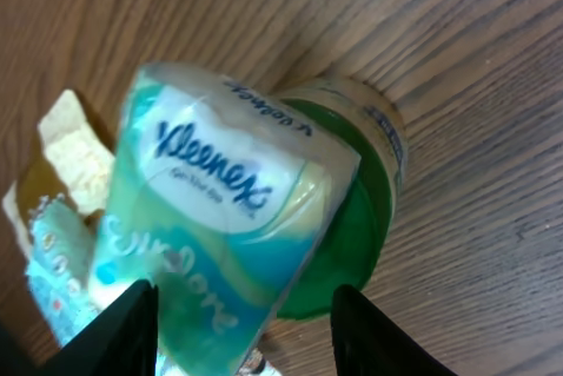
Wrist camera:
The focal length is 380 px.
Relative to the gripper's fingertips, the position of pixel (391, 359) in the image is lower.
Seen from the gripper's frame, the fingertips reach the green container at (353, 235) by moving 1.0 inches right, 0.5 inches up and 0.5 inches forward.
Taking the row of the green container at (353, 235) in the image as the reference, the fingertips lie below it.
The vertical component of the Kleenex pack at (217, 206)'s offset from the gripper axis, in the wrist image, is 1.1 inches up.
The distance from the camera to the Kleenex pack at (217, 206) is 3.2 inches.
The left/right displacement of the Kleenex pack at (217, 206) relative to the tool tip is 0.3 inches left.
